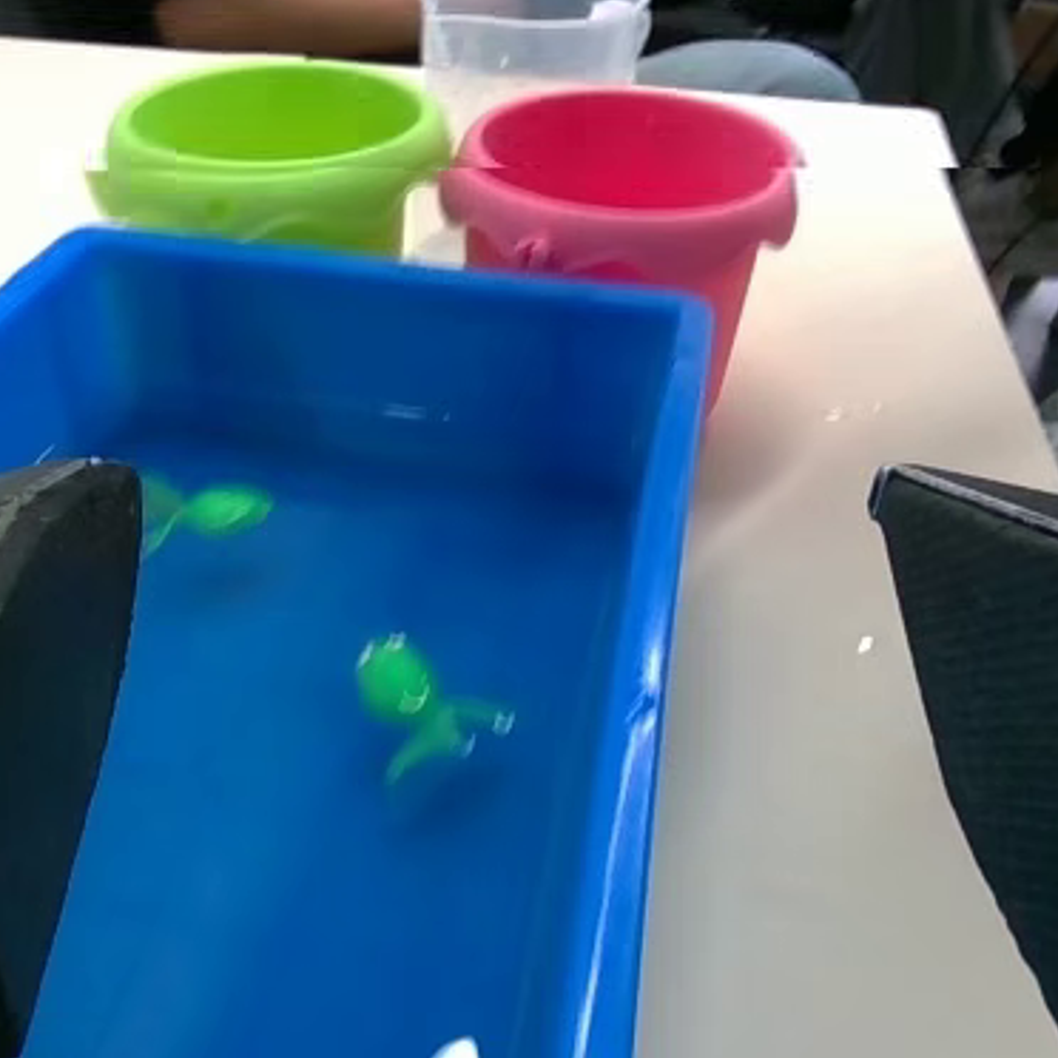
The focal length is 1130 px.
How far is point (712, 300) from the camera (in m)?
0.37
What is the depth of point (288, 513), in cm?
34.1
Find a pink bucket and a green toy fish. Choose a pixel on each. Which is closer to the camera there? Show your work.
Pink bucket: pixel (610, 186), depth ≈ 42.4 cm
Green toy fish: pixel (217, 513), depth ≈ 33.9 cm
Compare the depths: 33.9 < 42.4
Closer: green toy fish
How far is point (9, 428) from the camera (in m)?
0.32
